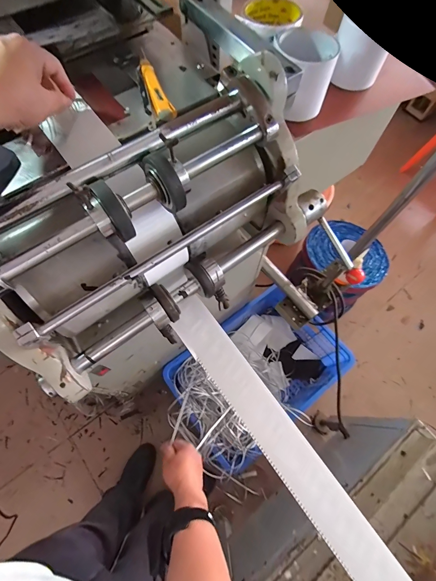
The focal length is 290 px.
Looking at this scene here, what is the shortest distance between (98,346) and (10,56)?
1.085 feet

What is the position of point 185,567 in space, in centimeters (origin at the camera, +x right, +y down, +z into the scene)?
(-4.2, 35.7, 37.2)

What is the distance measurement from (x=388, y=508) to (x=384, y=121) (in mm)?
738

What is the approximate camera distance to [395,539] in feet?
1.693

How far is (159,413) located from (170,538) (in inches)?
31.54

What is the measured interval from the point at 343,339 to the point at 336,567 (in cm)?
90.9

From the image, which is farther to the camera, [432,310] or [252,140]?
[432,310]

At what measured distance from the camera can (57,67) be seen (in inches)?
13.31

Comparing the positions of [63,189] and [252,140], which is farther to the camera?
[252,140]

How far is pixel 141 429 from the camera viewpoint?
3.770 feet

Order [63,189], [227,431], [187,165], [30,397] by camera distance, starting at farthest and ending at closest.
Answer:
[30,397]
[227,431]
[187,165]
[63,189]

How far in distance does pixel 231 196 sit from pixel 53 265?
0.243m

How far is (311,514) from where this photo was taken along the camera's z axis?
44.7 cm

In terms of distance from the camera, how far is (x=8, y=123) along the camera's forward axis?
0.955ft

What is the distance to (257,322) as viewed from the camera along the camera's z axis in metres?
1.234

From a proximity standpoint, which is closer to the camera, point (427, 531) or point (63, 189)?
point (63, 189)

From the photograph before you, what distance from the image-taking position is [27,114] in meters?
0.301

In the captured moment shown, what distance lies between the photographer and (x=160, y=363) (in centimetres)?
94.5

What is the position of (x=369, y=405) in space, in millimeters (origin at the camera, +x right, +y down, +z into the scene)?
(630, 481, 1203)

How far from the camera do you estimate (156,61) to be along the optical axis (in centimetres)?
51.3

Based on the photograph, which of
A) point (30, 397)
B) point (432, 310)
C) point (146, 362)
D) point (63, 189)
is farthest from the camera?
point (432, 310)

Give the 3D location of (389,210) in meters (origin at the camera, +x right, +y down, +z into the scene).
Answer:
(0.321, -0.149, 0.541)

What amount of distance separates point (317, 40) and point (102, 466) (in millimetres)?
1350
